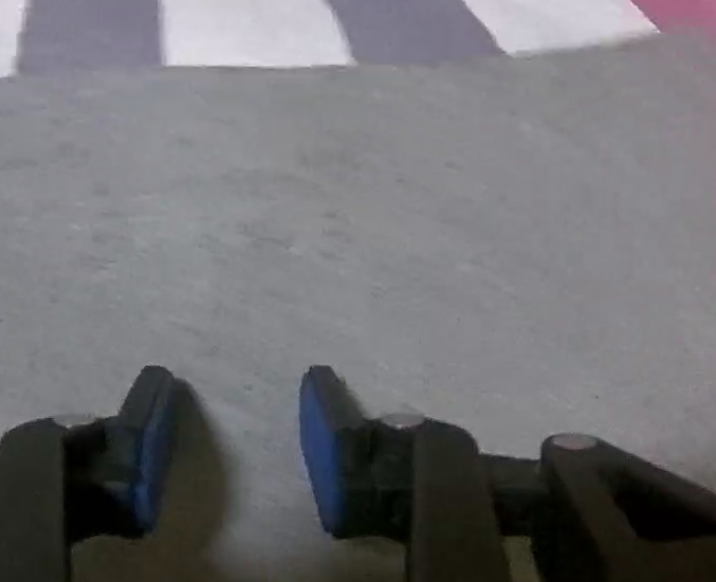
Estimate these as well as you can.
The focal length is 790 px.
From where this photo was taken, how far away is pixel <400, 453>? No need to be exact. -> 10 cm
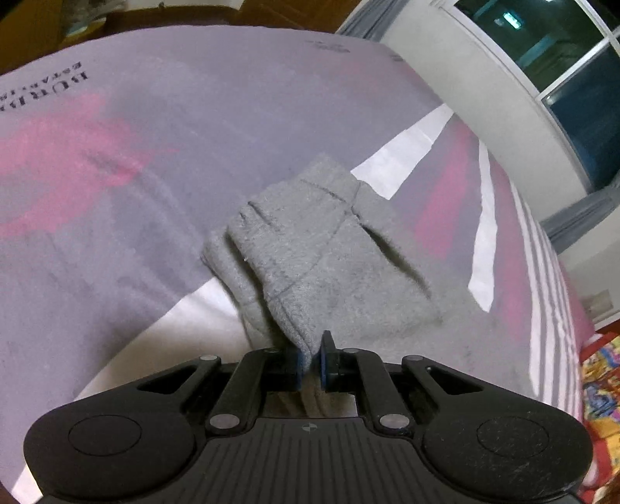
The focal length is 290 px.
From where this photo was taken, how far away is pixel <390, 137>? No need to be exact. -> 39 cm
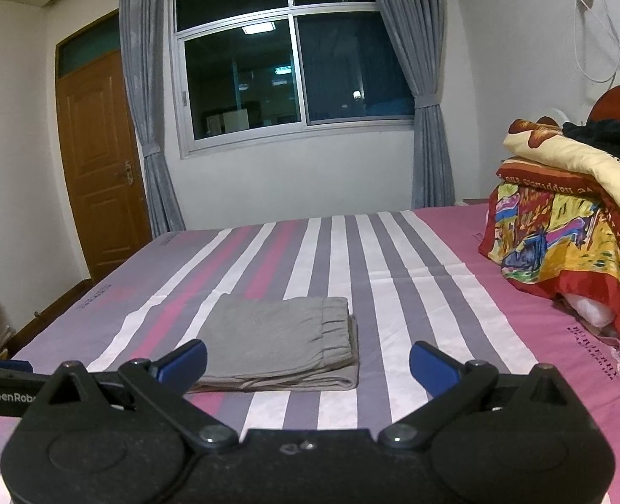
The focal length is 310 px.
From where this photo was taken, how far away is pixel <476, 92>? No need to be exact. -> 175 cm
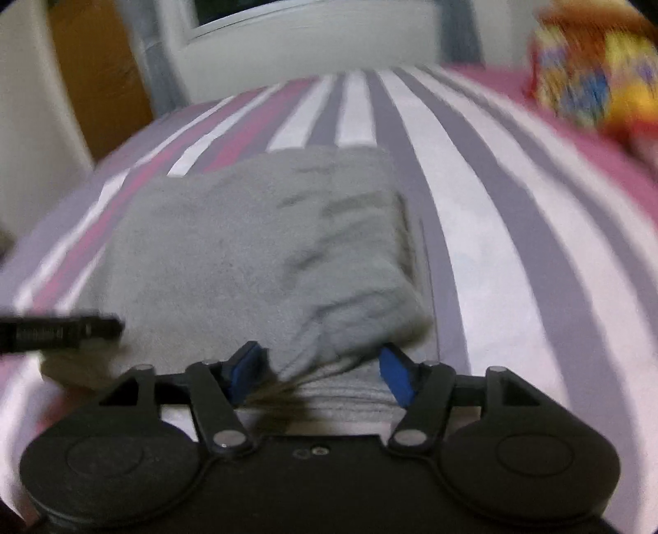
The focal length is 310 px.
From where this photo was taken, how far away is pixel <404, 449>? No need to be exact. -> 5 cm
